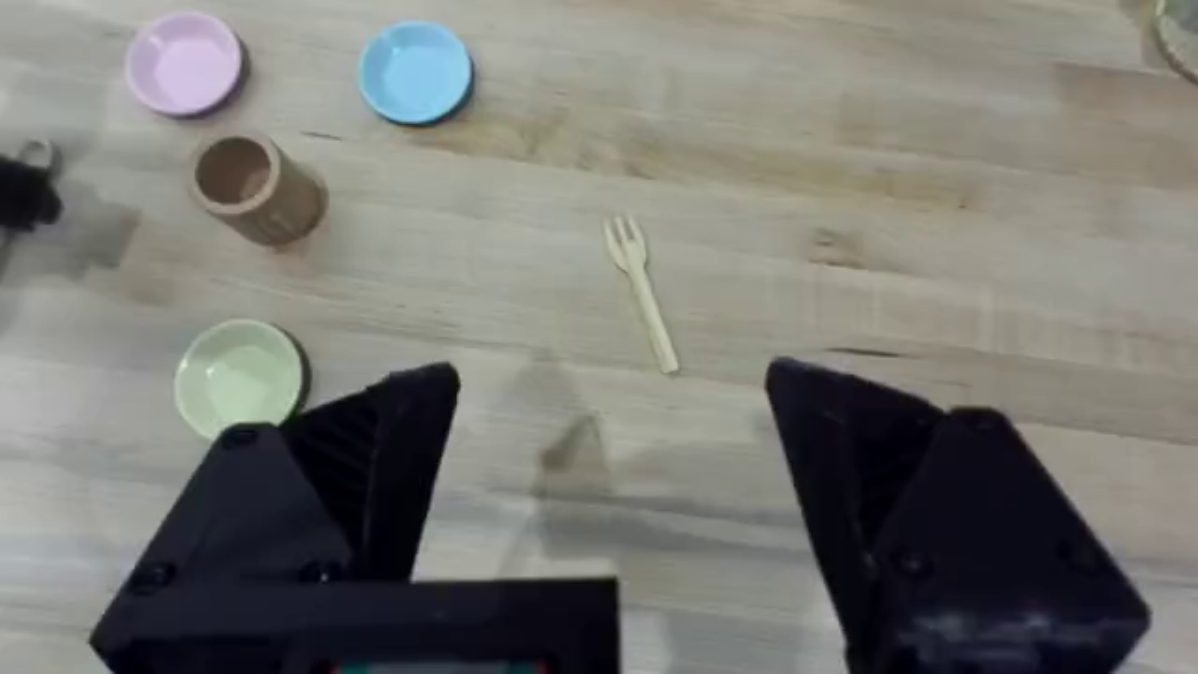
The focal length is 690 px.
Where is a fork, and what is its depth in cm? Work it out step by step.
Position in the image: (639, 293)
Edge pixels: (614, 216), (681, 369)
Apparent span = √((681 − 614)² + (369 − 216)²) = 167 px
Physical span ≈ 11.5 cm
Distance from the camera = focal length × physical span ÷ apparent span = 690 × 11.5 ÷ 167 = 47.5 cm
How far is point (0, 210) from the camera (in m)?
0.390
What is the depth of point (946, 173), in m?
0.492
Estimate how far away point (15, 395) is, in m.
0.441
